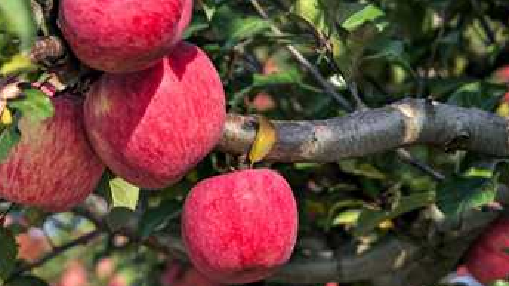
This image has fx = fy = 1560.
Prompt: Distance of the yellow leaf located at column 262, row 141 from the lens? A rough figure will do. Write numbers in words.
Response: One thousand sixteen millimetres

